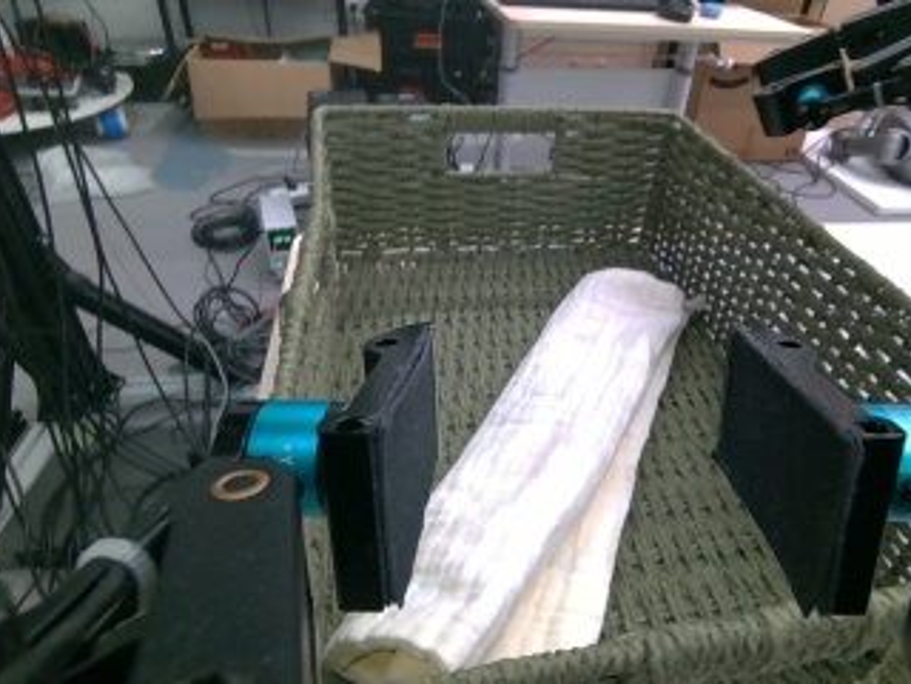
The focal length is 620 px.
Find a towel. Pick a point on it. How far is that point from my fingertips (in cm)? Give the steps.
Where the fingertips would meet: at (574, 383), depth ≈ 11.4 cm
Towel: at (505, 599), depth ≈ 22.7 cm
Ahead = object depth - fingertip depth = 22.7 - 11.4 = 11.3 cm
Right of the fingertips ≈ -1.6 cm
Down from the fingertips ≈ 8.7 cm
Straight-line distance = sqrt(ahead^2 + right^2 + down^2) = sqrt(11.3^2 + (-1.6)^2 + 8.7^2) = 14.4 cm
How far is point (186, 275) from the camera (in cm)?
165.5
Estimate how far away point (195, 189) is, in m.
2.05
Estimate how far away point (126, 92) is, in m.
2.38
